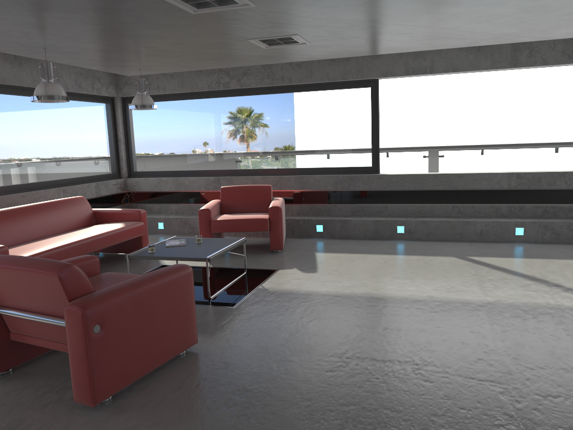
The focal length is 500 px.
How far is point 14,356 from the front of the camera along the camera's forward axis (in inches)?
139

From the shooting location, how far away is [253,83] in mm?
8276

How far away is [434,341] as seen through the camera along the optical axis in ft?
12.4

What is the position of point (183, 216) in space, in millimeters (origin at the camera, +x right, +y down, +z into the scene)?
(-1811, 34, 8705)

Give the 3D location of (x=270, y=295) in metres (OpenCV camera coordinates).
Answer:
(-0.16, 0.83, 5.07)

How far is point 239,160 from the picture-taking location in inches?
345

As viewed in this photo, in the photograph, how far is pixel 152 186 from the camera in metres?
9.14

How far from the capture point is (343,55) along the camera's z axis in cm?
654

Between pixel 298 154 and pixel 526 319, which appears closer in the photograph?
pixel 526 319

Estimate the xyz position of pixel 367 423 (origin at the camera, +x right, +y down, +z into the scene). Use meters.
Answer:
(0.45, 1.15, 2.75)

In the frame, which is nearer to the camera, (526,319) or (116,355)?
(116,355)

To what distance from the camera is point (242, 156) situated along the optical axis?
28.7 ft

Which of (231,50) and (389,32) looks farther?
(231,50)

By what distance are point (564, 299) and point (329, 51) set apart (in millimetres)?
3858

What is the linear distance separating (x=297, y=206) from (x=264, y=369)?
510cm

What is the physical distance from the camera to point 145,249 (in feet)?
18.0

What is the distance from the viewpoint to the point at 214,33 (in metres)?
4.93

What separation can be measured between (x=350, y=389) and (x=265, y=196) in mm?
4777

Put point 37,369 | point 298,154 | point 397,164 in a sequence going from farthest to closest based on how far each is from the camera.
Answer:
point 397,164
point 298,154
point 37,369

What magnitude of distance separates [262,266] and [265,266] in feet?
0.14

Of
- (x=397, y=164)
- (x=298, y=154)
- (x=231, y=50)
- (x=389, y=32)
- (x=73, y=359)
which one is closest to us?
(x=73, y=359)

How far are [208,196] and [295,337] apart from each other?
525 centimetres

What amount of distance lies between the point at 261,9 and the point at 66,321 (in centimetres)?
282
